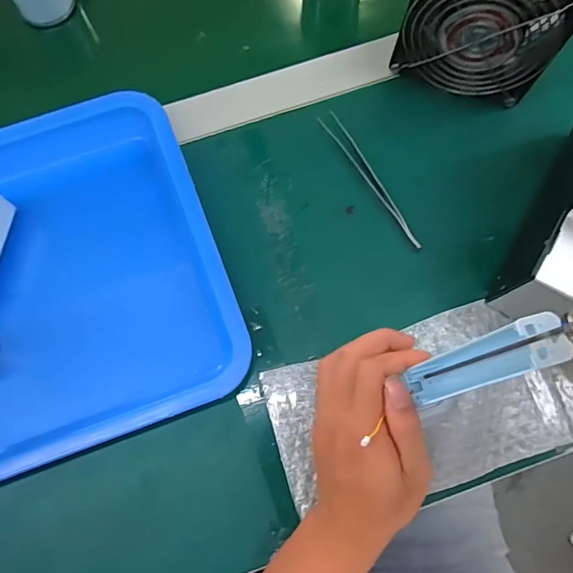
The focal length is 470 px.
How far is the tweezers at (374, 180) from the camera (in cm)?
40.0
